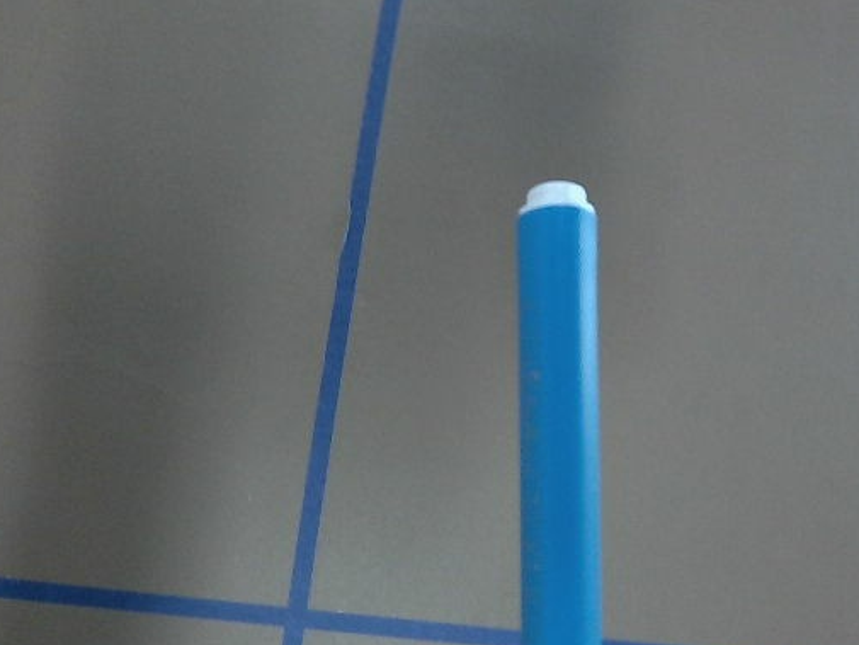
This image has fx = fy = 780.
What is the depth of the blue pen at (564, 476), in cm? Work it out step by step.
True span ≈ 1.4 cm
Edges: (522, 477), (600, 476)
Span in pixels = √((600 − 522)² + (477 − 476)²) = 78 px
Distance from the camera = focal length × true span / span in pixels = 780 × 1.4 / 78 = 14.0 cm
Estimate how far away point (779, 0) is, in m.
0.44
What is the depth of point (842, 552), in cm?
43.8
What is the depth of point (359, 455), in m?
0.41
